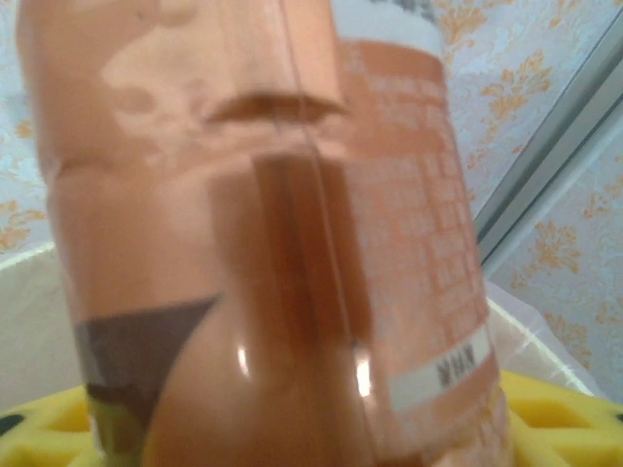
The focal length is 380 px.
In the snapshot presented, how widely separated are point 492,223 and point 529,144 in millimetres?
93

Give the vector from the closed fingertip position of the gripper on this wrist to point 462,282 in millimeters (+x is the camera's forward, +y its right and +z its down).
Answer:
(-34, 23, -27)

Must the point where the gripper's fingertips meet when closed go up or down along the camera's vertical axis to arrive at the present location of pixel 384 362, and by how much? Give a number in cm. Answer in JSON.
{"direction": "up", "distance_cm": 1.8}

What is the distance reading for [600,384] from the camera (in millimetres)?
341

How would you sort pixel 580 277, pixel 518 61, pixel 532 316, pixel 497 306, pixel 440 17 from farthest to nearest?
pixel 532 316 → pixel 580 277 → pixel 518 61 → pixel 440 17 → pixel 497 306

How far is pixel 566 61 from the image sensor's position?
0.270 metres

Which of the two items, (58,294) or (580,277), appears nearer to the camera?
(58,294)

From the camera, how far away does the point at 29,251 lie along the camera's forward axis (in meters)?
0.134

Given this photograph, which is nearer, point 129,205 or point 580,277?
point 129,205

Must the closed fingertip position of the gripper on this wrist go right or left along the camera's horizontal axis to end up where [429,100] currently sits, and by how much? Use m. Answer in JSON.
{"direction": "right", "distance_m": 0.018}

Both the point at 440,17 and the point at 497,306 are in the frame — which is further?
the point at 440,17

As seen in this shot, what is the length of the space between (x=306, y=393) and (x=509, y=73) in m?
0.287

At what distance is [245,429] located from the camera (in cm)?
4.5

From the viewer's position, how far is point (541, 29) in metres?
0.241

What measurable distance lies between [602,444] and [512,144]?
1.041 ft

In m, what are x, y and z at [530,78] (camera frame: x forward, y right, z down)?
(0.272, 0.155, -0.110)

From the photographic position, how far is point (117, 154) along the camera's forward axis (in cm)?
4.7

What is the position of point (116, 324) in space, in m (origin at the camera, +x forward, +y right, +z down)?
(0.047, -0.025, 0.012)

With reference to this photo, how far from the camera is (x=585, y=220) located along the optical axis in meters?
0.325

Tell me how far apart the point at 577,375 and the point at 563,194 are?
0.861ft

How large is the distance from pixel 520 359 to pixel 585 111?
232mm

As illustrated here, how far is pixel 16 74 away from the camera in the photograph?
0.171 metres

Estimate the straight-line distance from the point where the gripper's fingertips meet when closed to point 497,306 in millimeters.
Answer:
83

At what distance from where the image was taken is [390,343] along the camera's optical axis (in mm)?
50

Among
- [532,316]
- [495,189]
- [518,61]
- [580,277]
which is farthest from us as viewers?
[532,316]

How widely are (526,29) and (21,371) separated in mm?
322

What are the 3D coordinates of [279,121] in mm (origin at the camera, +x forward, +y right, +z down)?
(48, -5, -14)
